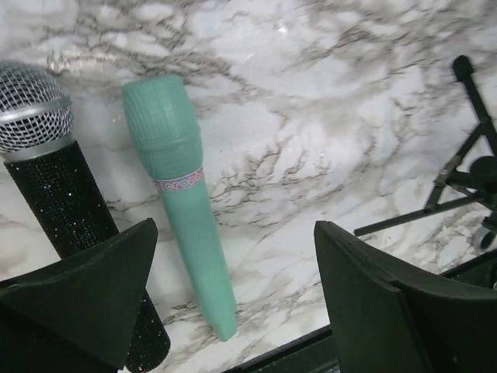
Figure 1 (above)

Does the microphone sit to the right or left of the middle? left
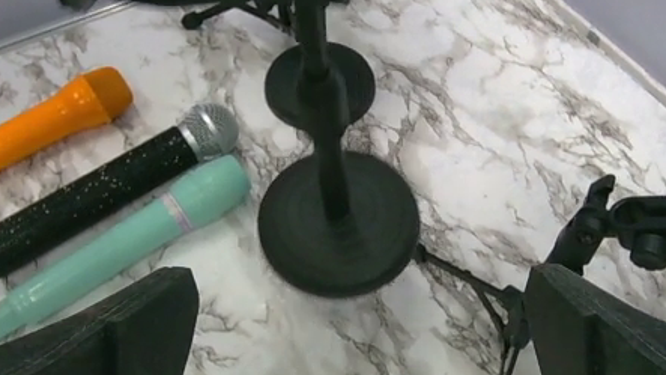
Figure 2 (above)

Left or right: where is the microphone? left
